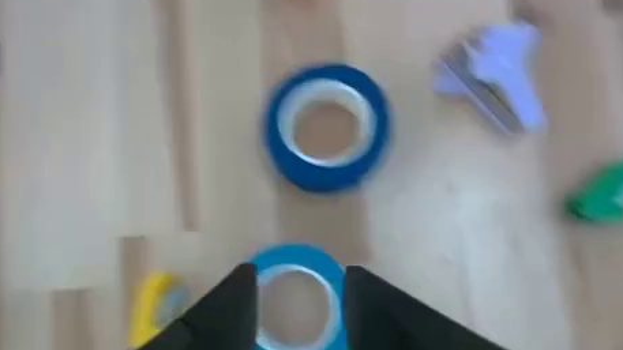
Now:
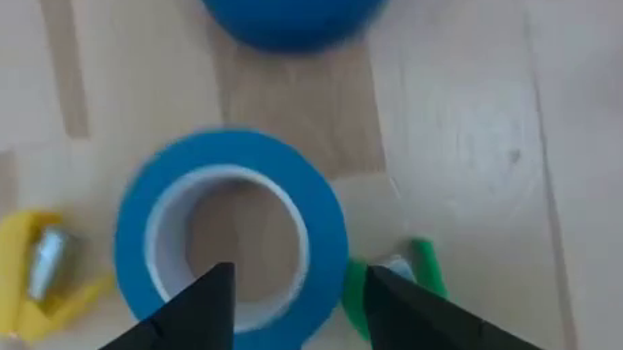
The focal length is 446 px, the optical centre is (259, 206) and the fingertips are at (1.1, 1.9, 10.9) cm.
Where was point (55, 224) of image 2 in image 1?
[173, 285]
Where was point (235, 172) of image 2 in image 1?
[294, 267]
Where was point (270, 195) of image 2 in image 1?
[313, 279]
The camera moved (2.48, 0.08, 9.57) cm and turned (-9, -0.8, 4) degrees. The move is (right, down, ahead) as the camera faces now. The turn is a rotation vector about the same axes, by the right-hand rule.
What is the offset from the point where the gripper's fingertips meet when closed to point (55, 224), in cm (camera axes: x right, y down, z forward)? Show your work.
Same point in image 1: (173, 285)
Lens distortion: small
Corrected for the turn = (173, 285) rotated by (9, 0.8, -4) degrees = (184, 220)
Shift in x = 184 - 55 = 129 px
Pixels from centre = 184 - 259 = -75 px
Depth = (focal length * move right - pixels from centre * move ahead) / shift = (446 * 2.48 - (-75) * 9.57) / 129 = (1106.08 - (-717.75)) / 129 = 1823.83 / 129 = 14.1 cm
Right of the camera = (x - centre x) * depth / focal length = (55 - 259) * 14.1 / 446 = -6.4 cm
Down from the camera = (y - centre y) * depth / focal length = (224 - 206) * 14.1 / 446 = 0.6 cm
From the fingertips = (right, down, depth) - fingertips = (-6.4, 0.6, 14.1) - (1.1, 1.9, 10.9) = (-7.5, -1.3, 3.2) cm
Between the fingers? no
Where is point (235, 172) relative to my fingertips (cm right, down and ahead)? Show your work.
Same point in image 1: (294, 267)
Lens distortion: small
Corrected for the turn = (294, 267) rotated by (9, 0.8, -4) degrees = (302, 194)
Shift in x = 302 - 235 = 67 px
Pixels from centre = 302 - 259 = 43 px
Depth = (focal length * move right - pixels from centre * move ahead) / shift = (446 * 2.48 - 43 * 9.57) / 67 = (1106.08 - 411.51) / 67 = 694.57 / 67 = 10.4 cm
Right of the camera = (x - centre x) * depth / focal length = (235 - 259) * 10.4 / 446 = -0.6 cm
Down from the camera = (y - centre y) * depth / focal length = (172 - 206) * 10.4 / 446 = -0.8 cm
From the fingertips = (right, down, depth) - fingertips = (-0.6, -0.8, 10.4) - (1.1, 1.9, 10.9) = (-1.7, -2.7, -0.5) cm
Between the fingers? no
